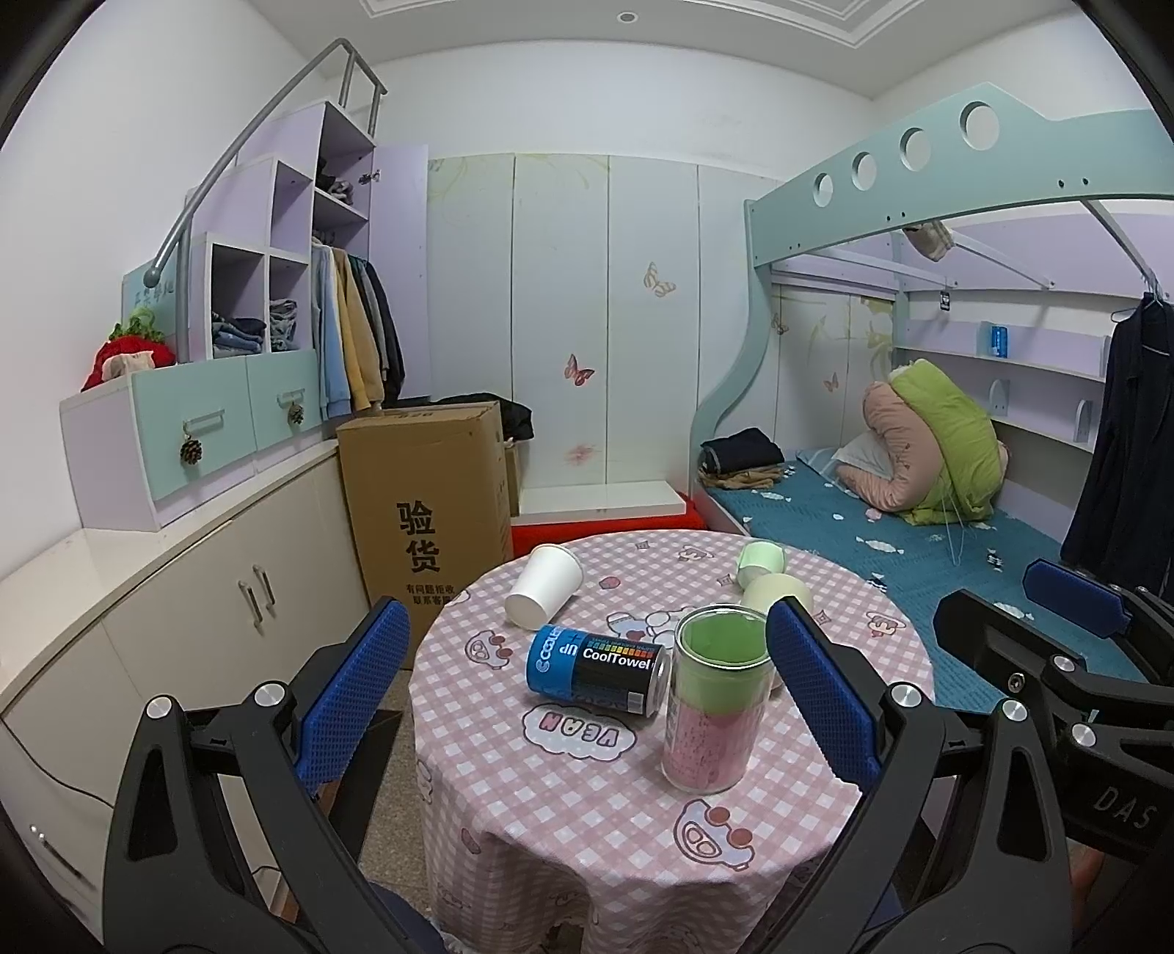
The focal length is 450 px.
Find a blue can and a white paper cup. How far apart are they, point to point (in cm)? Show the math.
Blue can: pixel (599, 668), depth ≈ 33.5 cm
White paper cup: pixel (544, 595), depth ≈ 47.0 cm
Gap in the image plane ≈ 6.1 cm
Depth gap = 47.0 - 33.5 = 13.5 cm
Total distance = √(gap in the image plane² + depth gap²) = √(6.1² + 13.5²) = 14.8 cm
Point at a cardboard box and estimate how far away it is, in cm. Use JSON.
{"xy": [430, 507], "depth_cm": 117.9}
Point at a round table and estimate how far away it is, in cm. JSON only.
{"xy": [588, 808], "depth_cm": 25.4}
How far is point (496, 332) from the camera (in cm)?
174.5
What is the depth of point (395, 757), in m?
0.970
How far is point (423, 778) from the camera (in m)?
0.306
